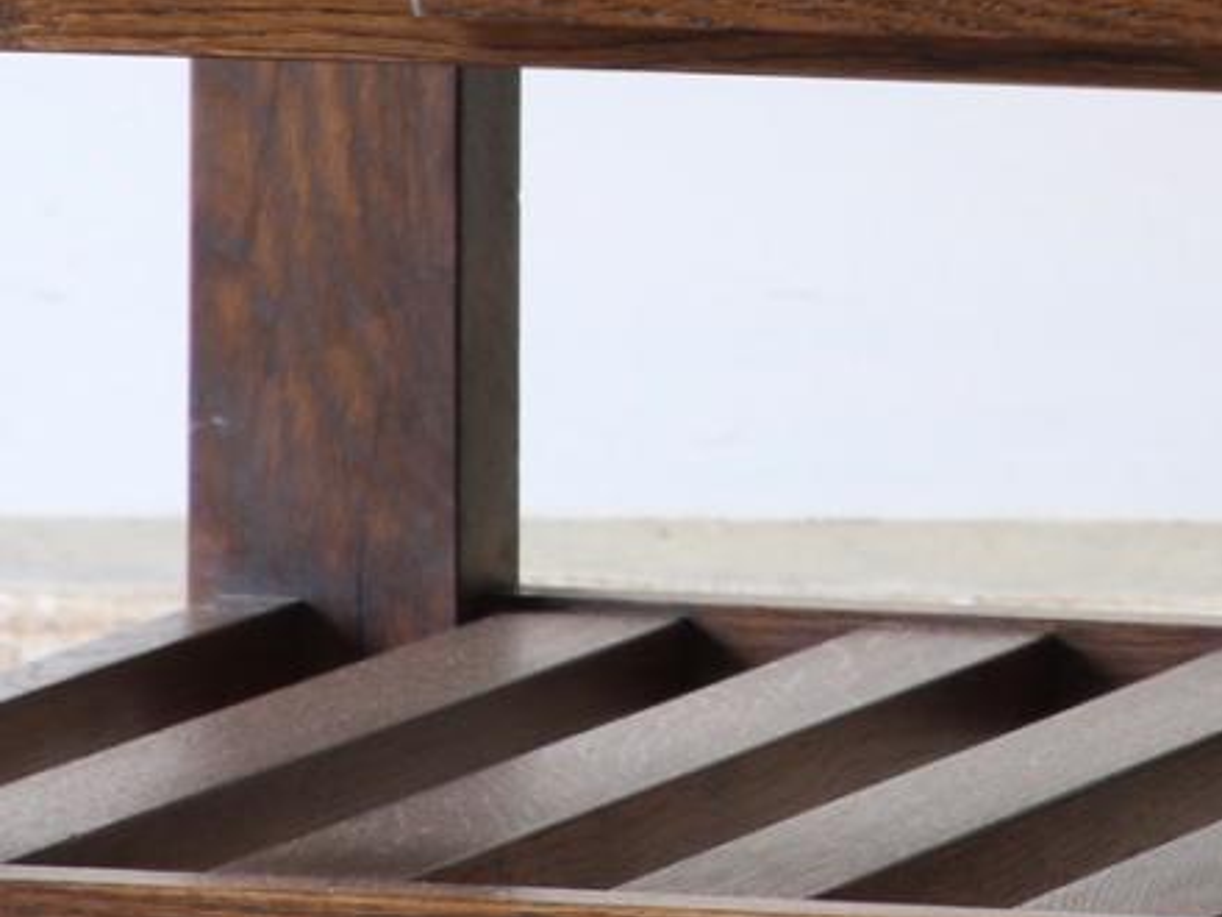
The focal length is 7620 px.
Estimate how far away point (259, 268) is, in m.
2.119
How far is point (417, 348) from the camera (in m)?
2.120
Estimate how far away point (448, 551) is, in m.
2.123
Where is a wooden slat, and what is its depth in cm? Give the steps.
Location: (695, 762)
Edge pixels: (240, 871), (1062, 657)
Span in the image = √((1062 − 240)² + (871 − 657)²) = 849 px
Actual span ≈ 21.8 cm
Distance from the camera = focal length × actual span ÷ span in the image = 7620 × 21.8 ÷ 849 = 195.7 cm
